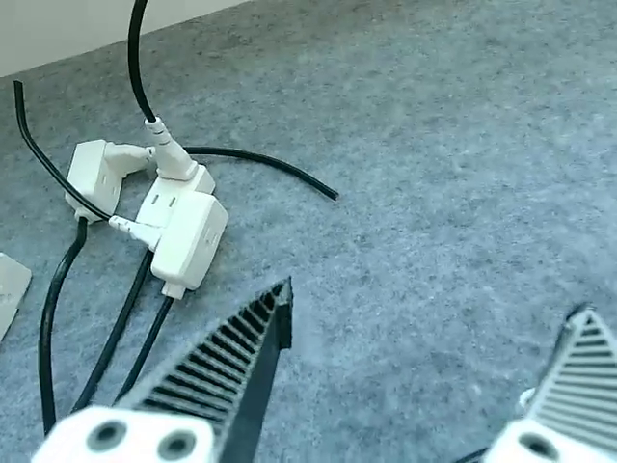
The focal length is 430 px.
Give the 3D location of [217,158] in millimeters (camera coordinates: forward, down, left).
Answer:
(274, -47, 57)

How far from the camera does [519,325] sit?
0.612 feet

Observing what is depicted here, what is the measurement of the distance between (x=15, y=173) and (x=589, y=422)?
0.346m

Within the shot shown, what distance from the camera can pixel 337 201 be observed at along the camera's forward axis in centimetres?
23.9

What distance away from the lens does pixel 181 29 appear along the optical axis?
353 mm

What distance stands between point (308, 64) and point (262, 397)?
0.835ft

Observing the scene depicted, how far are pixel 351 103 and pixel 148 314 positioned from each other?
17.4 centimetres

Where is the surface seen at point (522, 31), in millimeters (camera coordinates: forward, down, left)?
(280, -129, -137)

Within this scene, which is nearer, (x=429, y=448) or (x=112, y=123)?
(x=429, y=448)

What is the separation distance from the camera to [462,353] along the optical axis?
18.5 centimetres

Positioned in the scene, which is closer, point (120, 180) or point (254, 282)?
point (254, 282)

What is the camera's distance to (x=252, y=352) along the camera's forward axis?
0.335 ft

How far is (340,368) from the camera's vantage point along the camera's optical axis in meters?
0.192

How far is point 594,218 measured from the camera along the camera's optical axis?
20.5cm

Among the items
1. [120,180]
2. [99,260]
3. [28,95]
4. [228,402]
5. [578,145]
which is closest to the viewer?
[228,402]

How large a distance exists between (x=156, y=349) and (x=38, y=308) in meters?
0.081

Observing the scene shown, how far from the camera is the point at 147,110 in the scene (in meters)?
0.219

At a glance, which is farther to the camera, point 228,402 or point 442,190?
point 442,190

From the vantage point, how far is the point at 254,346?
0.337 feet

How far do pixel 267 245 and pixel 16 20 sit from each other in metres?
0.306

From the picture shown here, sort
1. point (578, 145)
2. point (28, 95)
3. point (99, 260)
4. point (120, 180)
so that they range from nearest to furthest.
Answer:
point (578, 145) < point (99, 260) < point (120, 180) < point (28, 95)

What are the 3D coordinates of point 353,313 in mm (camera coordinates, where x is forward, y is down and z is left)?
(204, 38, -21)

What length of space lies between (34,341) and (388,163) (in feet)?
0.703
